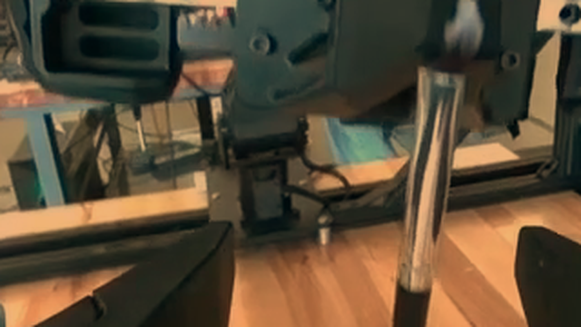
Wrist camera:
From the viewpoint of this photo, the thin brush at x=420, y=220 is 9 cm away.
